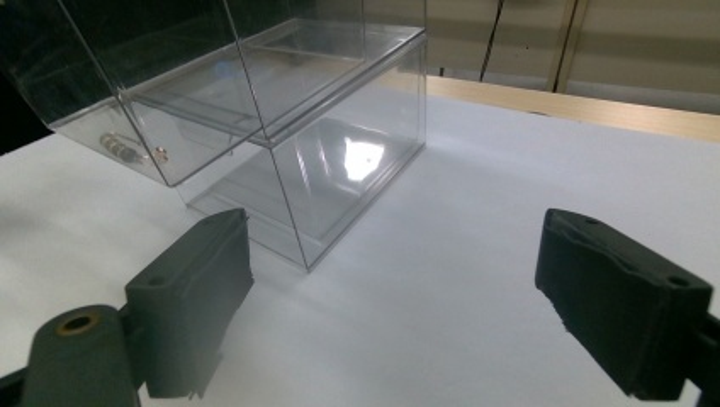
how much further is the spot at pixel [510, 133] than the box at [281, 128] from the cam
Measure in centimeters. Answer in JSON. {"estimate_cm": 17.4}
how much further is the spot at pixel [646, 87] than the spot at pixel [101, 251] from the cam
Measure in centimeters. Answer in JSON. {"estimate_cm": 89.9}
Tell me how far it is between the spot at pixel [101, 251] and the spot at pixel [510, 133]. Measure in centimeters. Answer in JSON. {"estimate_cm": 39.4}
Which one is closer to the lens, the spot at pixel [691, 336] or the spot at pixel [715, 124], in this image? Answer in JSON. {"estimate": "spot at pixel [691, 336]"}
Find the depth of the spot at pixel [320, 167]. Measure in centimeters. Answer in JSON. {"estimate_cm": 24.1}
